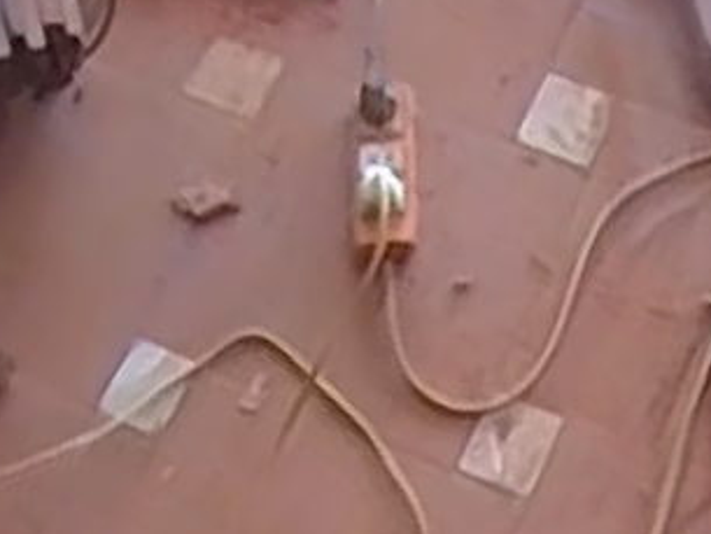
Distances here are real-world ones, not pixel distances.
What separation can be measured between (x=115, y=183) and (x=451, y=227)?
0.312 metres

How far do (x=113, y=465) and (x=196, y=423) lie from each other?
0.077 metres

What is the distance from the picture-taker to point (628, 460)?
1491 mm

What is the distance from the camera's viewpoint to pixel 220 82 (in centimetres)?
167.3

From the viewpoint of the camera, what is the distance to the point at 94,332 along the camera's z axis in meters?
1.590

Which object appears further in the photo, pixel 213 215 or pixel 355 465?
pixel 213 215

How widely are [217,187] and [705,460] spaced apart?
0.504 m

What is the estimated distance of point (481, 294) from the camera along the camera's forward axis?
60.98 inches

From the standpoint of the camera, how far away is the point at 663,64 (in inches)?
64.13

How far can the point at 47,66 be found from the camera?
1600 mm

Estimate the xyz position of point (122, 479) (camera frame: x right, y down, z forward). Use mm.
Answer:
(-192, 175, 1503)

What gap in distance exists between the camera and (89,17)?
64.92 inches

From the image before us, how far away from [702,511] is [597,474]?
3.59 inches

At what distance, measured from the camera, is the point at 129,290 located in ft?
5.284

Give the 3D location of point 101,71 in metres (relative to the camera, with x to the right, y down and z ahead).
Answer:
(-0.232, -0.180, 1.641)

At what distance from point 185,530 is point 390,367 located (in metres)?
0.217

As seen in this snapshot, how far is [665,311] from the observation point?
60.26 inches

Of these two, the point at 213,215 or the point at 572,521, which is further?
the point at 213,215

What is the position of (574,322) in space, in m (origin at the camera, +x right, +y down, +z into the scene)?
(0.189, 0.048, 1.537)

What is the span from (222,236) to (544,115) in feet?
1.030
